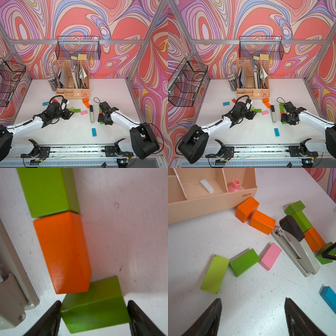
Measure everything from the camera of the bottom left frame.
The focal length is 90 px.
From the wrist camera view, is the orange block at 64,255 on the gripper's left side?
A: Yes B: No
A
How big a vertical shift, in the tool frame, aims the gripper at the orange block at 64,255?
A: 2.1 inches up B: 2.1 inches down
A
